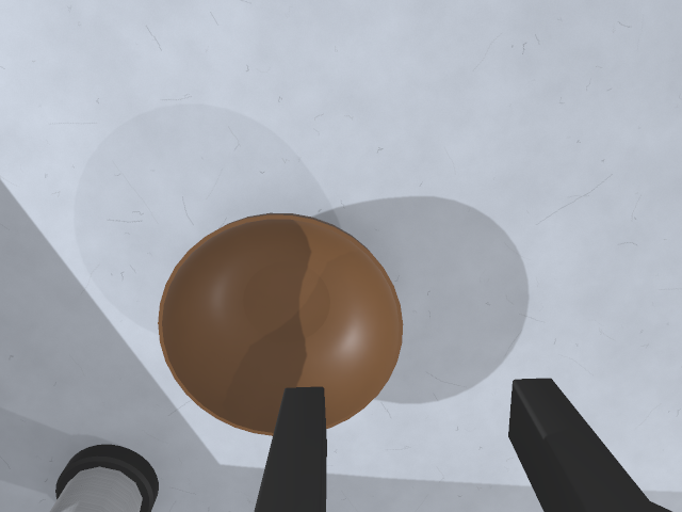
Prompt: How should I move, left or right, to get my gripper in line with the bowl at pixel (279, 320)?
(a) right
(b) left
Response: b

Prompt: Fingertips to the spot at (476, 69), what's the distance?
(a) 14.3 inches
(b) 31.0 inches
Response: a

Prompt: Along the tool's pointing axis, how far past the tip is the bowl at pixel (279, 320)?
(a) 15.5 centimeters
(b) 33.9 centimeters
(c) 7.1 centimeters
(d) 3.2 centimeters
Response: b

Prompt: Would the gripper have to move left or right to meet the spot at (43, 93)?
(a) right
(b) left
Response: b

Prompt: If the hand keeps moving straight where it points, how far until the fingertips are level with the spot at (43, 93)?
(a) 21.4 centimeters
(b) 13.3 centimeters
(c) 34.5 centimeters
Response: c

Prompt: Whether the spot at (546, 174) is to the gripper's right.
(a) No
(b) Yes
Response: b

